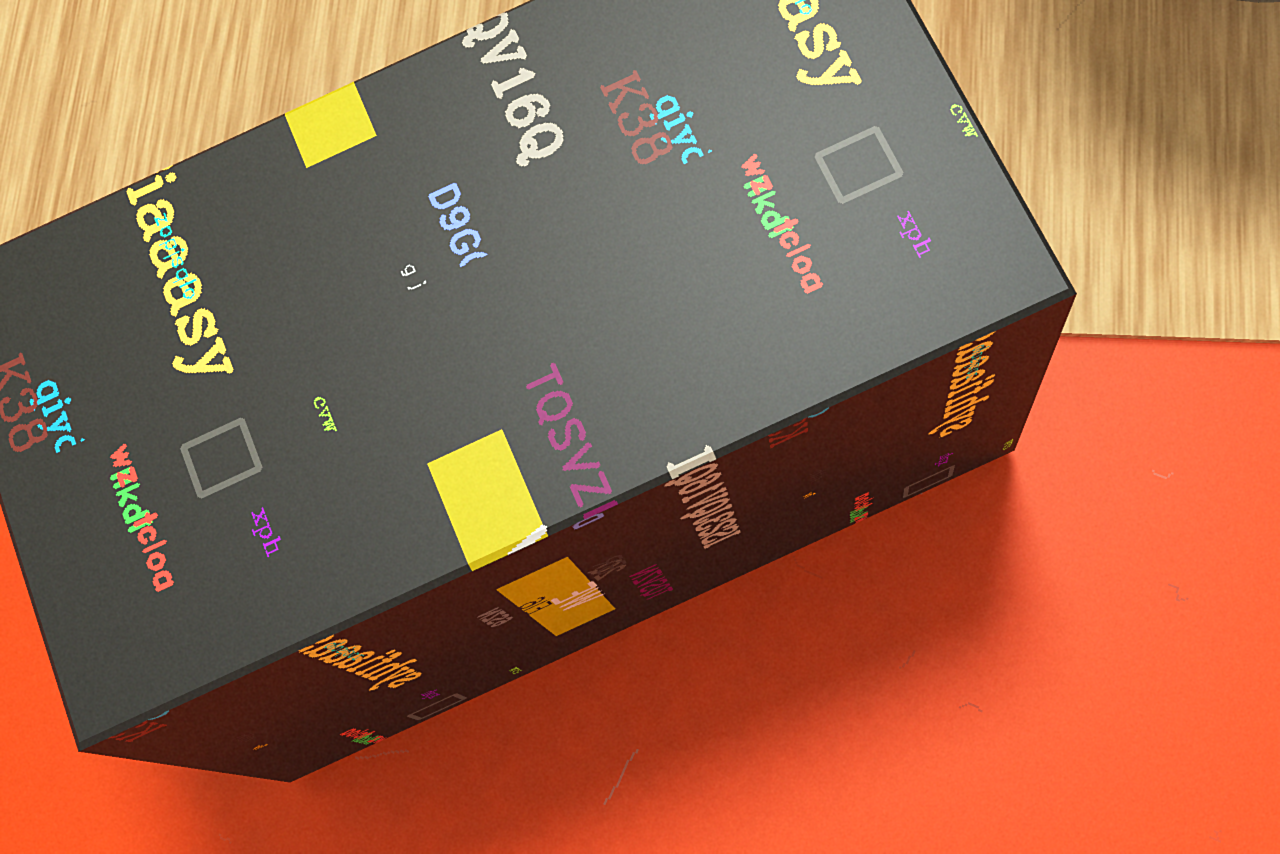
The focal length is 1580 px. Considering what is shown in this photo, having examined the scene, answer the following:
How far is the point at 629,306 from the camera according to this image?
0.628 feet

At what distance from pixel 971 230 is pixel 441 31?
137 mm

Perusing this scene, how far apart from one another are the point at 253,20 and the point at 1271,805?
0.22m

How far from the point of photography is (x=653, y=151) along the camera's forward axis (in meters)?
0.20

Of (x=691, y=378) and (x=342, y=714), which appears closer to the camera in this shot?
(x=691, y=378)

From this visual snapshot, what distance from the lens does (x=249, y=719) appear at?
20.7 centimetres

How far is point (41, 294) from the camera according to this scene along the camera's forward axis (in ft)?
0.66

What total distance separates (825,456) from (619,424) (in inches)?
1.30

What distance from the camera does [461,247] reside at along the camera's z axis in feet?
0.64

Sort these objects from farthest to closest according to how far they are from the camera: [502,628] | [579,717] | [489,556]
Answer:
[579,717] > [502,628] > [489,556]

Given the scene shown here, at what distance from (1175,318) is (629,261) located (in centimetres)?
11.1

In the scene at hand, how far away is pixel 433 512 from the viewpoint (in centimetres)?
18.8

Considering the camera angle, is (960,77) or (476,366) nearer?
(476,366)

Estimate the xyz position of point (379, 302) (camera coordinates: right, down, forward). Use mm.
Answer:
(-32, -15, 196)

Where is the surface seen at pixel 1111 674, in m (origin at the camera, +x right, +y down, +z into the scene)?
(0.074, 0.039, 0.247)

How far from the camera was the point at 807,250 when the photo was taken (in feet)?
0.62

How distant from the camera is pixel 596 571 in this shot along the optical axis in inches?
8.35
